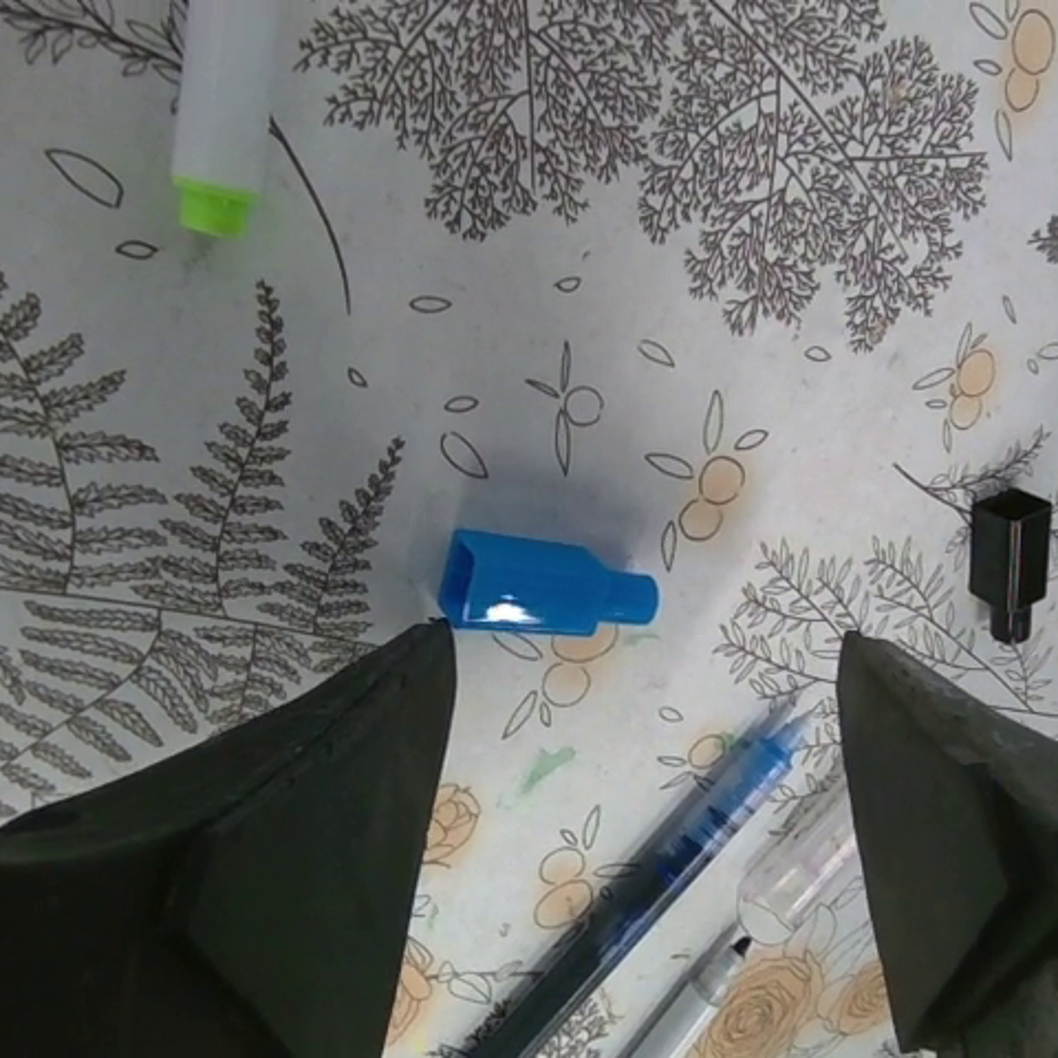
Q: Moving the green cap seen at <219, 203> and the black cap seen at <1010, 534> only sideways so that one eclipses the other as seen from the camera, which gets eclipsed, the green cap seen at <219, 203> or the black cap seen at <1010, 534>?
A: the black cap
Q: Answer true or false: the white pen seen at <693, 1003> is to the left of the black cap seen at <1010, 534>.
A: true
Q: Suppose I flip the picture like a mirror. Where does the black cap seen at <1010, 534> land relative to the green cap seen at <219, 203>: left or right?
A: left
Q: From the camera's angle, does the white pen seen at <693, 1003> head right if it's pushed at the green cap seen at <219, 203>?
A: no
